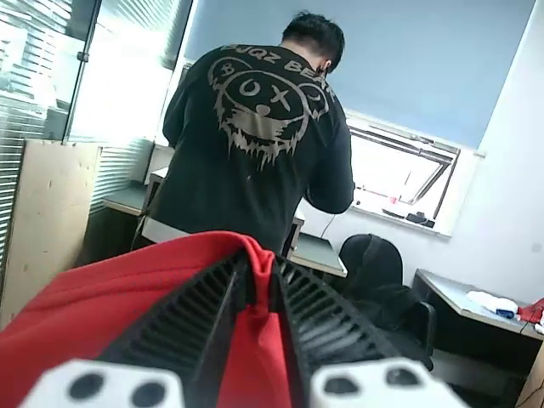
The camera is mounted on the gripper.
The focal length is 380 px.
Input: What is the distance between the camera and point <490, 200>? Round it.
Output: 236 centimeters
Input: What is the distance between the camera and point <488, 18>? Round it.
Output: 216 centimeters
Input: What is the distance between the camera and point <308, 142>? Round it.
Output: 89 centimeters
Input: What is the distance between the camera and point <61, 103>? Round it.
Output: 118 centimeters
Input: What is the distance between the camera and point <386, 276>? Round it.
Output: 220 centimeters
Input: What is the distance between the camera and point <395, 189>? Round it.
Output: 235 centimeters
